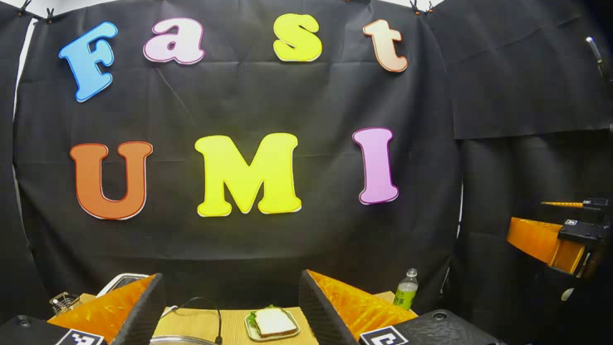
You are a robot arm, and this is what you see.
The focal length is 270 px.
1. Looking at this photo, is the green bottle near (407, 288) or pixel (323, 129) farther from where the picture was taken?
A: the green bottle near (407, 288) B: pixel (323, 129)
B
2. At what distance from the camera does the sandwich near (274, 323) appear?
A: 0.44 m B: 0.31 m C: 0.64 m D: 0.21 m
C
3. Give me the direct distance from the green bottle near (407, 288) to pixel (383, 80).
A: 0.83 m B: 1.64 m C: 3.24 m D: 0.42 m
A
4. Please tell me the depth of pixel (46, 304) as seen from the camera.
A: 0.36 m B: 0.51 m C: 0.26 m
B
